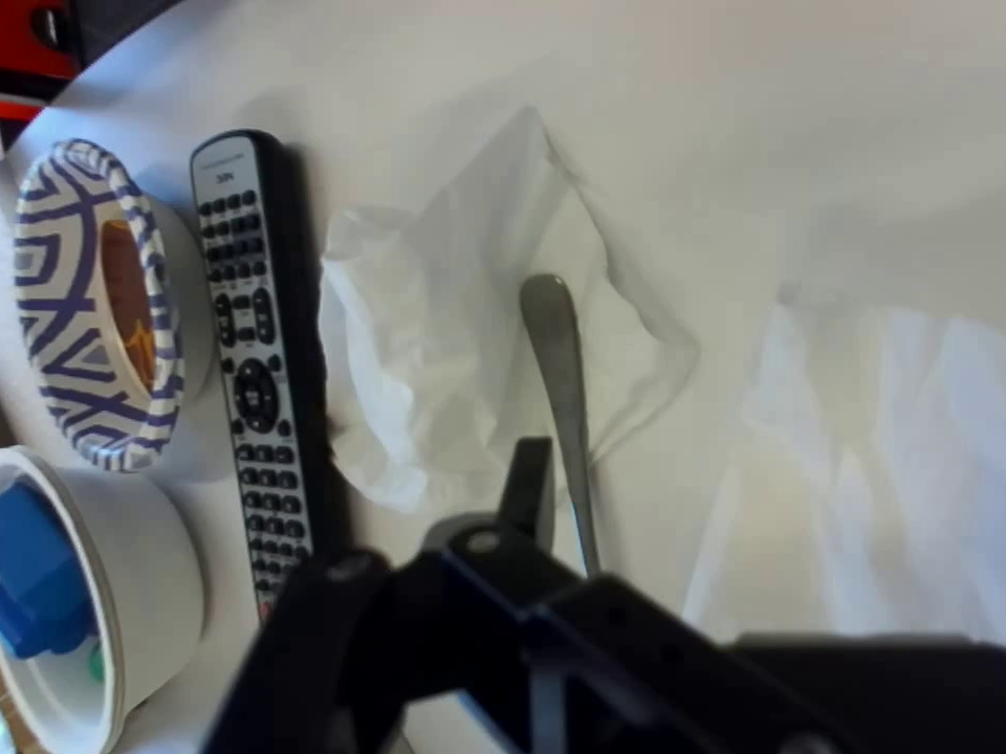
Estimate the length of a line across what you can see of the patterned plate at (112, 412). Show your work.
Actual size ≈ 14.4 cm
Opposite edges: (66, 141), (126, 471)
Size in pixels = √((126 − 66)² + (471 − 141)²) = 335 px
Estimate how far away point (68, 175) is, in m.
0.346
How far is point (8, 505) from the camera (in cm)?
36.8
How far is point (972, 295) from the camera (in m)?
0.173
